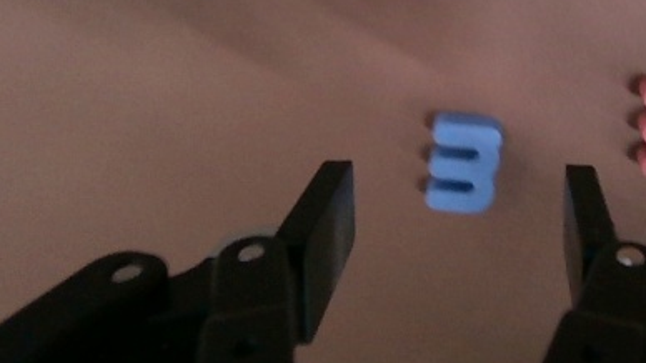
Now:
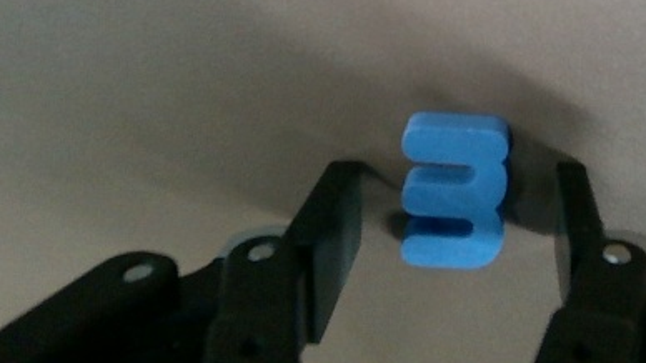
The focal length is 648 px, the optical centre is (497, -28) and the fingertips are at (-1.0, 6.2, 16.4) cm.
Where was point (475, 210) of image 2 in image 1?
[477, 177]
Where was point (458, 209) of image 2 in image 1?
[466, 176]
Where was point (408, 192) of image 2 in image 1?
[434, 164]
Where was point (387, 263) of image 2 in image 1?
[414, 208]
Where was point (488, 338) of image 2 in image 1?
[476, 258]
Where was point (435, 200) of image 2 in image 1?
[451, 169]
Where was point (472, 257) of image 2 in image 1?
[471, 205]
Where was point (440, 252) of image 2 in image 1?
[450, 201]
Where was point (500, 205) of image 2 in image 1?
[494, 175]
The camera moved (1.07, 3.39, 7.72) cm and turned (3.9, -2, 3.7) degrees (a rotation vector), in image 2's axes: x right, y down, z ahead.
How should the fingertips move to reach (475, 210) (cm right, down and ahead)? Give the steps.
In image 1: (477, 177)
Lens distortion: small
With the camera's turn undone = (477, 177) rotated by (-3.9, 2, -3.7) degrees = (514, 227)
Disparity in x = 514 - 475 = 39 px
Pixels from centre = 514 - 497 = 17 px
Depth = (focal length * move right - pixels from centre * move ahead) / disparity = (648 * 1.07 - 17 * 7.72) / 39 = (693.36 - 131.24) / 39 = 562.12 / 39 = 14.4 cm
Right of the camera = (x - centre x) * depth / focal length = (475 - 497) * 14.4 / 648 = -0.5 cm
Down from the camera = (y - centre y) * depth / focal length = (210 - (-28)) * 14.4 / 648 = 5.3 cm
From the fingertips = (right, down, depth) - fingertips = (-0.5, 5.3, 14.4) - (-1.0, 6.2, 16.4) = (0.5, -0.9, -2.0) cm
If I closed now, would that point be between the fingertips? maybe
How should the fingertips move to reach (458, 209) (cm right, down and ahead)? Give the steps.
In image 1: (466, 176)
Lens distortion: small
With the camera's turn undone = (466, 176) rotated by (-3.9, 2, -3.7) degrees = (503, 226)
Disparity in x = 503 - 458 = 45 px
Pixels from centre = 503 - 497 = 6 px
Depth = (focal length * move right - pixels from centre * move ahead) / disparity = (648 * 1.07 - 6 * 7.72) / 45 = (693.36 - 46.32) / 45 = 647.04 / 45 = 14.4 cm
Right of the camera = (x - centre x) * depth / focal length = (458 - 497) * 14.4 / 648 = -0.9 cm
Down from the camera = (y - centre y) * depth / focal length = (209 - (-28)) * 14.4 / 648 = 5.3 cm
From the fingertips = (right, down, depth) - fingertips = (-0.9, 5.3, 14.4) - (-1.0, 6.2, 16.4) = (0.1, -0.9, -2.0) cm
If I closed now, would that point be between the fingertips? maybe
